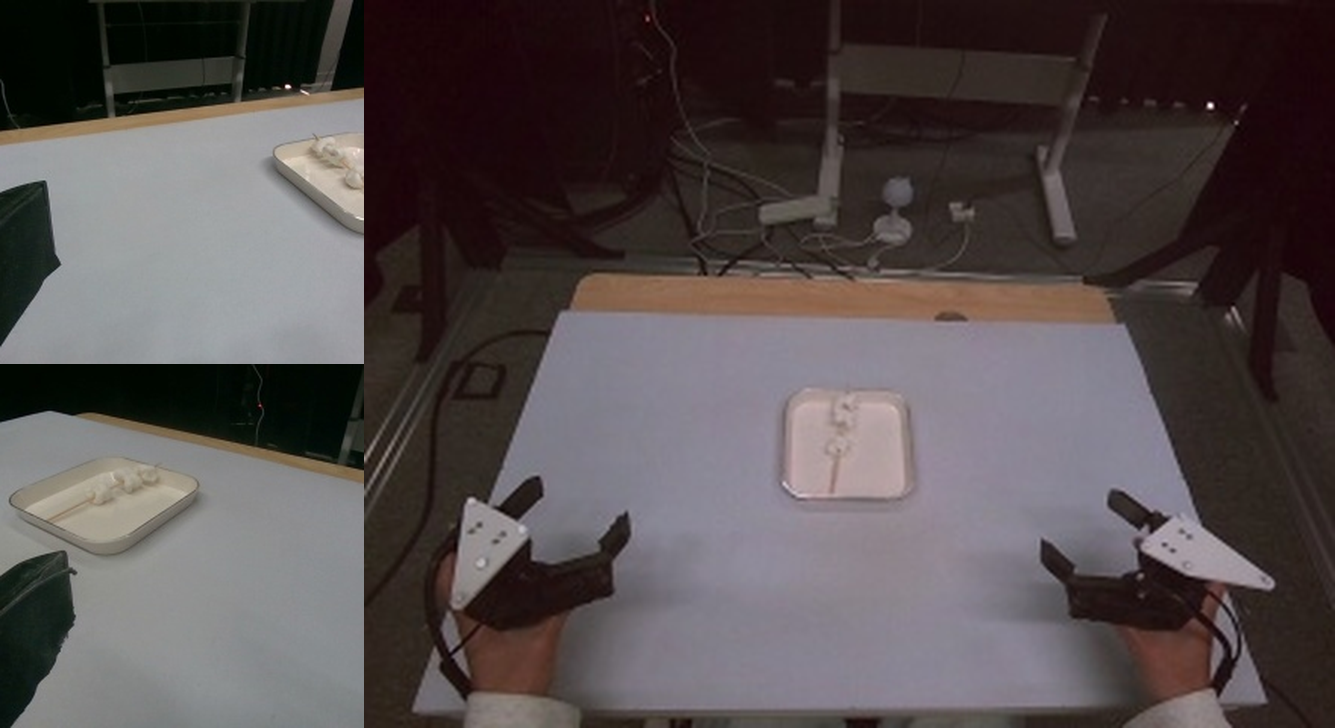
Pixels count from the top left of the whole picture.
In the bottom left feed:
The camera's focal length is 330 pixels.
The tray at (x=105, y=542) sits 265 millimetres from the camera.
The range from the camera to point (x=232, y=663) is 191 millimetres.
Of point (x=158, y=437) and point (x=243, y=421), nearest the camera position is point (x=158, y=437).
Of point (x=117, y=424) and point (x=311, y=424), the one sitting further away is point (x=311, y=424).
